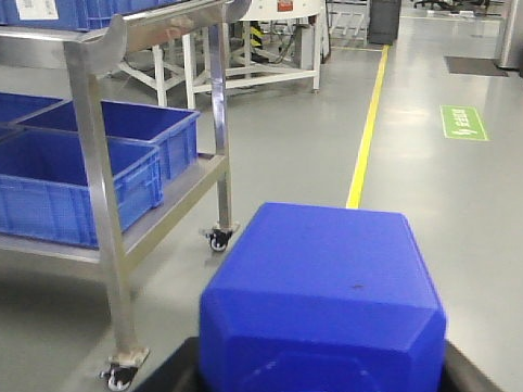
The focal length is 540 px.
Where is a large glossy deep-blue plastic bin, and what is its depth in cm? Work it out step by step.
Pixel: (323, 317)
Opposite edges: (201, 361), (441, 364)
Apparent size = √((441 − 201)² + (364 − 361)²) = 240 px
True size ≈ 4.5 cm
Depth = focal length × true size / apparent size = 540 × 4.5 / 240 = 10.1 cm
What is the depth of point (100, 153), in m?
1.126
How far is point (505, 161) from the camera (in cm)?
307.7
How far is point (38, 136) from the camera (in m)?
1.538
